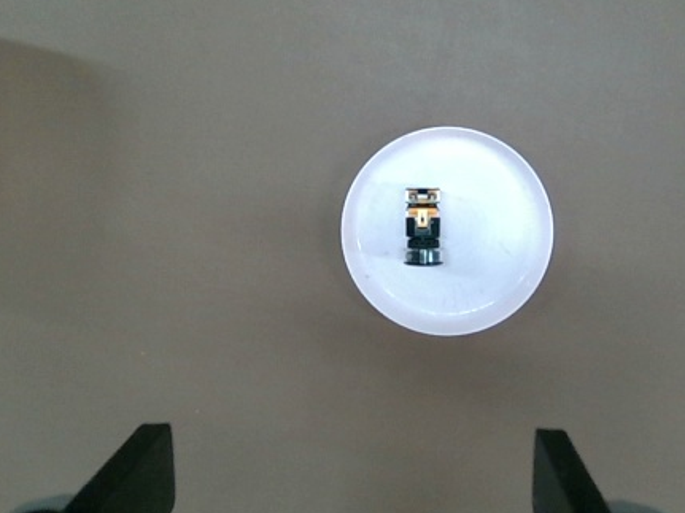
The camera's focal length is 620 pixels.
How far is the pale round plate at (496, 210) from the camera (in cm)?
54.4
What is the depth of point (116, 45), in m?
0.560
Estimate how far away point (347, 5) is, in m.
0.537
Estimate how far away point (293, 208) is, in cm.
56.7
